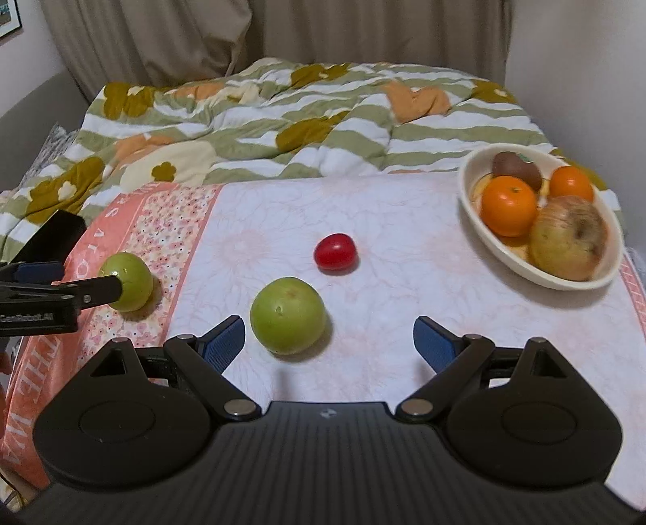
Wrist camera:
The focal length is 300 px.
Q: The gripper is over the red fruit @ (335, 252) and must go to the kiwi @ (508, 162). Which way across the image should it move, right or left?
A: Right.
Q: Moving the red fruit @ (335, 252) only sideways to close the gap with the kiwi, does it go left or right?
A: Right.
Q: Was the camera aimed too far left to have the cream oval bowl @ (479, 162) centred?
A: Yes.
